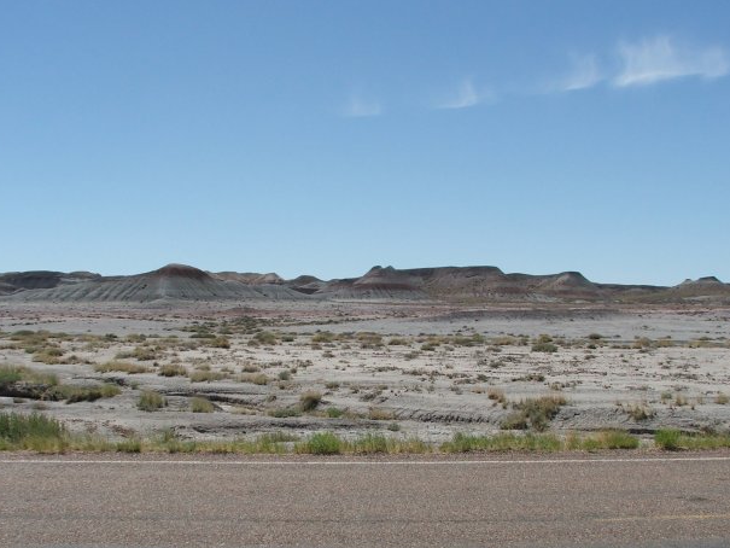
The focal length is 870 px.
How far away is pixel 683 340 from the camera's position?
5601cm

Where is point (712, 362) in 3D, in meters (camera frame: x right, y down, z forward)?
(14.39, 3.69, 36.30)

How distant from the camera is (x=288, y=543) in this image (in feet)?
22.1

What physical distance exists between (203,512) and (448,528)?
2162 mm

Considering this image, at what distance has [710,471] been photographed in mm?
9749

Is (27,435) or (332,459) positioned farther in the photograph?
(27,435)

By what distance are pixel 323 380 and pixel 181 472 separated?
59.8ft

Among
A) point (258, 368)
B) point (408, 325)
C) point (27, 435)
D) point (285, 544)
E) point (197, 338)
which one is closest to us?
point (285, 544)

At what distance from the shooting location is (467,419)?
19.9m

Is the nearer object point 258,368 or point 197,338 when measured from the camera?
point 258,368

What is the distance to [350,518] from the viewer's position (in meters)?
7.46

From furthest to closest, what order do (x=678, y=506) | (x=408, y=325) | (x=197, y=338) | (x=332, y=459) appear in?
(x=408, y=325)
(x=197, y=338)
(x=332, y=459)
(x=678, y=506)

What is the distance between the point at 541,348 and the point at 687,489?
37321mm

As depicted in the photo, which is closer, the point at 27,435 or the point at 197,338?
the point at 27,435

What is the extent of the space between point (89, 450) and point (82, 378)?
16796 millimetres

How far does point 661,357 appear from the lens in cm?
3922

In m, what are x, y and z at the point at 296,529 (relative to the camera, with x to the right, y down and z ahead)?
(-0.57, 2.10, 7.12)

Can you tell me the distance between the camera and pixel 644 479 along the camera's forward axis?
9.21 meters

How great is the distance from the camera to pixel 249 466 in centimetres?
976

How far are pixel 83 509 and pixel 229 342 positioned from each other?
46.2 meters

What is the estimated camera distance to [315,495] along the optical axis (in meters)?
8.27

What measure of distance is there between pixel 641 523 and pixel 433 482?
228 cm

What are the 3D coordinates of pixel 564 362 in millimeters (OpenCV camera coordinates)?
(8208, 3669, 36056)
